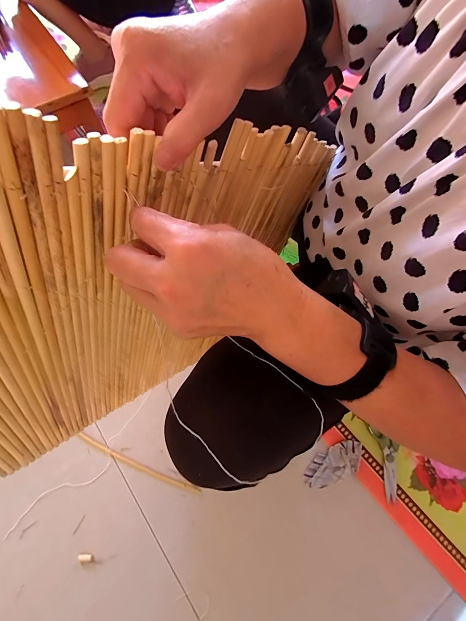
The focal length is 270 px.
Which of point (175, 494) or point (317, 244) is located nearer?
point (317, 244)

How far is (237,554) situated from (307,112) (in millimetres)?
1316

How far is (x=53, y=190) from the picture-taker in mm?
159

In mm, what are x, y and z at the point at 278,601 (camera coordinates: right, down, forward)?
(137, 879, 802)

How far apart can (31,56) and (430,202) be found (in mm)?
963

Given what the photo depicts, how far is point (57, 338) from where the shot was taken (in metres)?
0.255

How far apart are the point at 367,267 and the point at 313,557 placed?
3.945ft

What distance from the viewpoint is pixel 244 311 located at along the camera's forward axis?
6.69 inches

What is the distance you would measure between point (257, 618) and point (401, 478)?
616mm

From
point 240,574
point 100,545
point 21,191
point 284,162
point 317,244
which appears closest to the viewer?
point 21,191

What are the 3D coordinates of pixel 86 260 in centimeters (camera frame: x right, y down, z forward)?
(-11.7, -4.0, 21.2)

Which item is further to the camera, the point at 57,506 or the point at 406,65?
the point at 57,506

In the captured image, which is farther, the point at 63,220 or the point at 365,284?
the point at 365,284

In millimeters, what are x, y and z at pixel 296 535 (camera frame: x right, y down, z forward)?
(256, 909, 1074)

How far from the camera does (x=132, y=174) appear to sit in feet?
0.607

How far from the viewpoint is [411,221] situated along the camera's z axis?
20.5 cm

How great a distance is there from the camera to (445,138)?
17.0 centimetres

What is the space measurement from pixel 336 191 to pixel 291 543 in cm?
129.7

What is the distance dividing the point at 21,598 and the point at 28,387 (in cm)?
57.8

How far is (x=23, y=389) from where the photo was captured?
0.275 m

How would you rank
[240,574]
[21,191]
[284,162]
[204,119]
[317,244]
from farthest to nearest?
[240,574], [317,244], [284,162], [204,119], [21,191]

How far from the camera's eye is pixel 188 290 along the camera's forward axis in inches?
5.94

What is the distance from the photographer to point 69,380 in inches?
12.72
